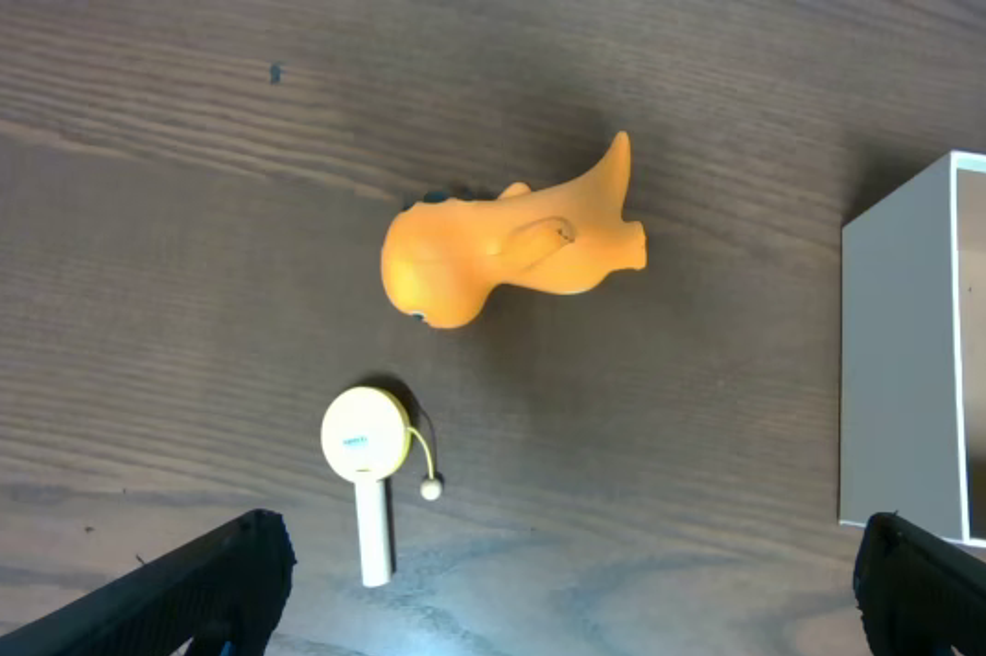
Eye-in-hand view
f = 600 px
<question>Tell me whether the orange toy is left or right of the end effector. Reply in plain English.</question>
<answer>From the hand's current position, the orange toy is to the left.</answer>
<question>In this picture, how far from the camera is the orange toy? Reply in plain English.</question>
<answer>The distance between the lens and the orange toy is 0.288 m.</answer>
